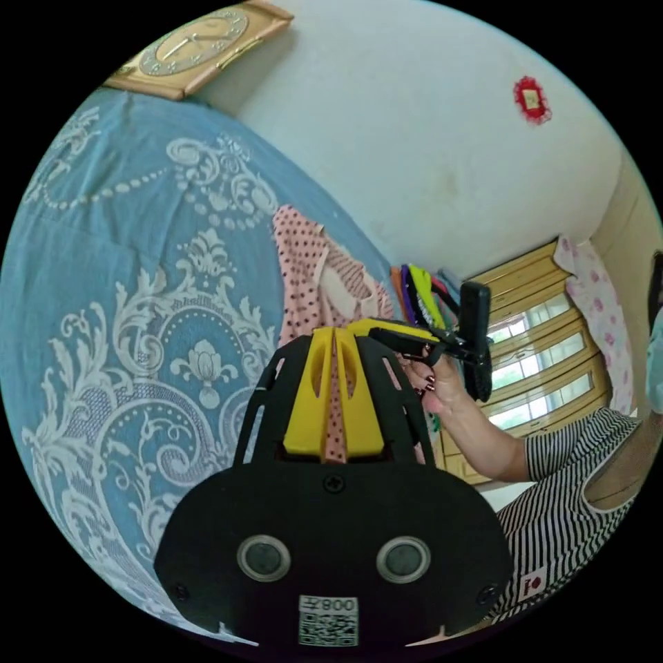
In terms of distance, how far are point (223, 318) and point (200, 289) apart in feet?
0.172

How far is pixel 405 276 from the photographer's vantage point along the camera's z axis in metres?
1.197

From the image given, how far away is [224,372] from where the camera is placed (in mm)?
220

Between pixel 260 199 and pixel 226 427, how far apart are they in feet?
1.579

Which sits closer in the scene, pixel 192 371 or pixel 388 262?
pixel 192 371

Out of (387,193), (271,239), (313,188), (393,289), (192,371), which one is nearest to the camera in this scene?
(192,371)

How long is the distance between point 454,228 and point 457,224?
0.047 meters

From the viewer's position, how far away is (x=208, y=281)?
9.24 inches

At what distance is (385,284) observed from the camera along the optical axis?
105.5cm

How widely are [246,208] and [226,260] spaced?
0.544 ft

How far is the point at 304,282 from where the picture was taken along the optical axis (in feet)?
1.268

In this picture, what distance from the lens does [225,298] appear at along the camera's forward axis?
252mm

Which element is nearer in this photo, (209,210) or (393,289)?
(209,210)

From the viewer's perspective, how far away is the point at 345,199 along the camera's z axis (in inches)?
34.70

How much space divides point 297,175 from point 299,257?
478 millimetres

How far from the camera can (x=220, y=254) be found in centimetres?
26.1

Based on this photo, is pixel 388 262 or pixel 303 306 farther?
pixel 388 262

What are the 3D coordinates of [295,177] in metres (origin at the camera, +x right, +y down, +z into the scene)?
(-0.145, -0.584, 0.562)

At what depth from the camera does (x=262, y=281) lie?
0.322 meters

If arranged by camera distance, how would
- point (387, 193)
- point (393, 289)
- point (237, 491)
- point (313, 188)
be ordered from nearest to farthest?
point (237, 491), point (313, 188), point (387, 193), point (393, 289)

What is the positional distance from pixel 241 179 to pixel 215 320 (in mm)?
377

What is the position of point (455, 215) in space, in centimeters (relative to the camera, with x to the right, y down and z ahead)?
(86.6, -87.4, 106.7)

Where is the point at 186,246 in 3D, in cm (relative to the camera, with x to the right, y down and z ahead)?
(-21.2, -12.9, 21.1)
